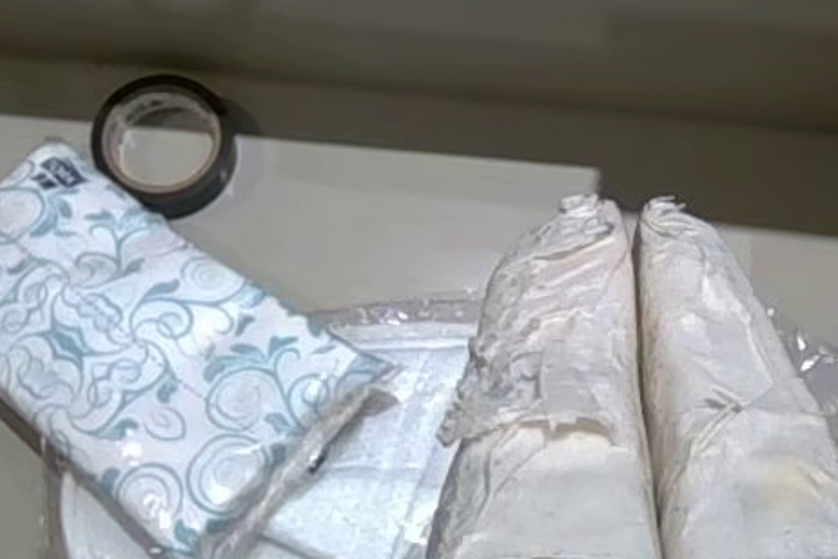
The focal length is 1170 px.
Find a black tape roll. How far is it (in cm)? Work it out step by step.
Location: (162, 95)
Edges: (113, 95), (224, 186)
Apparent size = sqrt((224 - 113)^2 + (186 - 95)^2) = 144 px
True size: about 7.0 cm
Distance from the camera = focal length * true size / apparent size = 1170 * 7.0 / 144 = 56.9 cm
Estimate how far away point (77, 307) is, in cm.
46.1
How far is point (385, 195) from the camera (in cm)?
54.9
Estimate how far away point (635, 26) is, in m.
0.482
